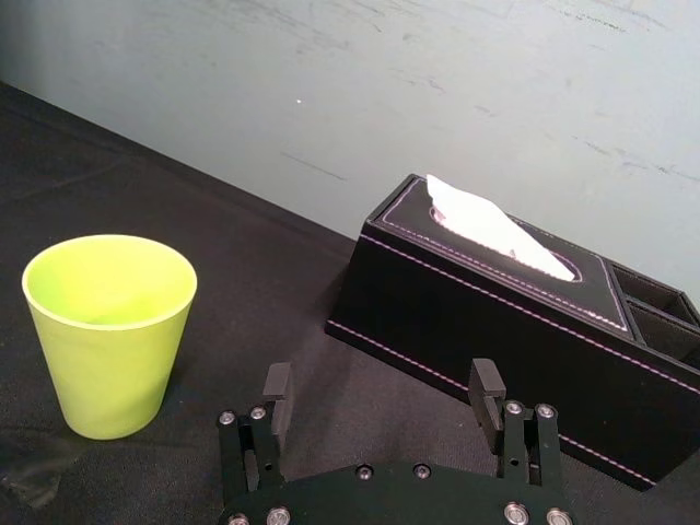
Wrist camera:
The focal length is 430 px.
- longest extent of the yellow-green cup: 3.6 in.
- sensor-to-black leather tissue box distance: 9.7 in.
- true width of the yellow-green cup: 2.3 in.
